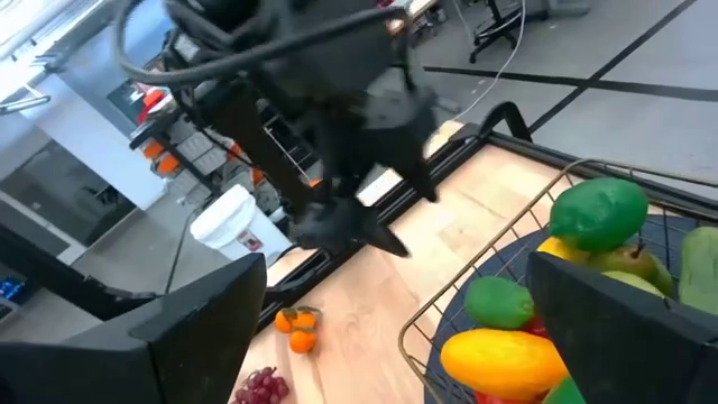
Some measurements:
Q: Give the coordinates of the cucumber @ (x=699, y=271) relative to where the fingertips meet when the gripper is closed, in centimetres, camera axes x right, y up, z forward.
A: (23.9, -3.1, 15.5)
